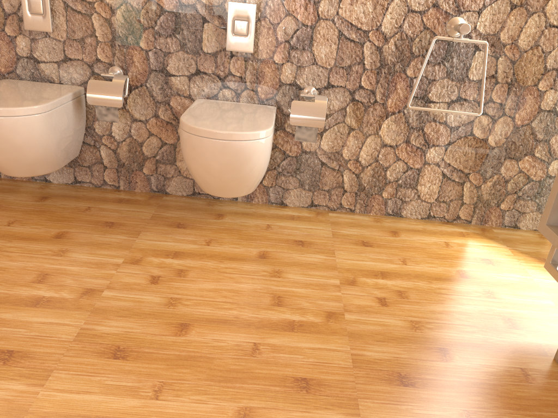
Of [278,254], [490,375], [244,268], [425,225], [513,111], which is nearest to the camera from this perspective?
[490,375]

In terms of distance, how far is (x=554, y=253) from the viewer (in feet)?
5.49

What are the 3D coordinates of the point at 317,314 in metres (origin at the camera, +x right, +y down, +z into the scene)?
(0.13, 0.36, 1.66)

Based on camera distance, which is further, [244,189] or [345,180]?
[345,180]

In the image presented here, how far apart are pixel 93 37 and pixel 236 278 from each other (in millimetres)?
1244

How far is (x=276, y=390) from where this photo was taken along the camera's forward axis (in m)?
1.33

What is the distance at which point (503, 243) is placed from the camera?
7.59 feet

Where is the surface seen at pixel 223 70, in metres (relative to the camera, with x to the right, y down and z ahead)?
(-0.25, -0.62, 2.16)

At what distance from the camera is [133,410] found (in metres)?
1.22

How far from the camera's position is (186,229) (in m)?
2.13

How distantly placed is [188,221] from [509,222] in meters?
1.59

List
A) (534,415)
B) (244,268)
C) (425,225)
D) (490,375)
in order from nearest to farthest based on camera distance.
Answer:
(534,415)
(490,375)
(244,268)
(425,225)

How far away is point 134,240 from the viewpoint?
2.00 metres

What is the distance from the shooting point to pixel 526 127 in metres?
2.23

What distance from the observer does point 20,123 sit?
1810 millimetres

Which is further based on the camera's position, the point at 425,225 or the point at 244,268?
the point at 425,225

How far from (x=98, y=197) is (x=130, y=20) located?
0.83 metres

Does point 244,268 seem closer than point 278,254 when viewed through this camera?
Yes

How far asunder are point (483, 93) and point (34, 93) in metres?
1.88

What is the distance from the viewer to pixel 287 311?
1660 millimetres

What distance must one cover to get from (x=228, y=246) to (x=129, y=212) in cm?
54

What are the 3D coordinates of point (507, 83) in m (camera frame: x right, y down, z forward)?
(1.02, -0.56, 2.15)

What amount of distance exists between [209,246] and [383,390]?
94 centimetres
